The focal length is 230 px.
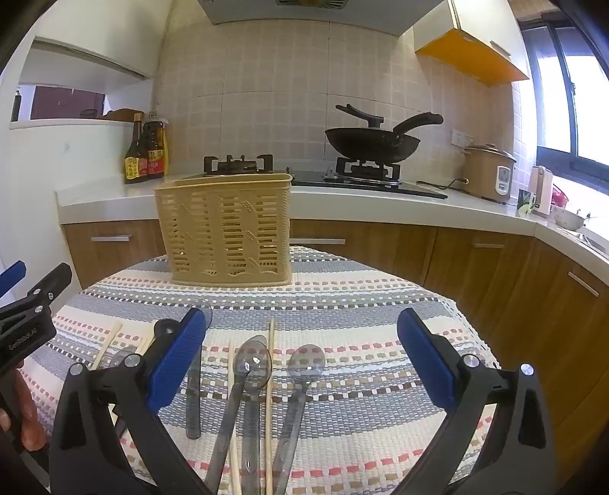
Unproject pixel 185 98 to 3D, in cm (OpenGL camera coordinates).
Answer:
(-53.2, 66.6, -79.5)

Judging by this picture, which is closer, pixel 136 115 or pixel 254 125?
pixel 136 115

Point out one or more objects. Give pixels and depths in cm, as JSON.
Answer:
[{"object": "rice cooker", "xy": [488, 171], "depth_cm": 73.5}, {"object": "tan slotted utensil basket", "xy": [228, 235], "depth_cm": 28.9}, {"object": "striped woven cloth", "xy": [361, 316], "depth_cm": 26.9}]

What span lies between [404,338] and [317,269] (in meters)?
0.273

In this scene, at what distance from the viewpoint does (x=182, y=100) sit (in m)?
0.796

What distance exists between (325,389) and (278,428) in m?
0.056

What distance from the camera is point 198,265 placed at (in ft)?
1.000

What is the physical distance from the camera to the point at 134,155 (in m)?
0.641

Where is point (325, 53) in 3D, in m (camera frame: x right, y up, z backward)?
(0.094, 0.848, -0.763)

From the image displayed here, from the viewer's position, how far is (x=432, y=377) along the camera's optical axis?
6.9cm

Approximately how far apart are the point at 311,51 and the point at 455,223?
91.2 cm

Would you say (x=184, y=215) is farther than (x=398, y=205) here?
No

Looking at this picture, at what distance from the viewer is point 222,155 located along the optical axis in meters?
0.916

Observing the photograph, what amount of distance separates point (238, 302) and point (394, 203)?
1.097 ft

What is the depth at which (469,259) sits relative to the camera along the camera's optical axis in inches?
20.37

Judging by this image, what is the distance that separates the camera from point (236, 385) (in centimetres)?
17.6

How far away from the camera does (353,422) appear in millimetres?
145

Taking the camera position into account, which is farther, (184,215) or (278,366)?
(184,215)
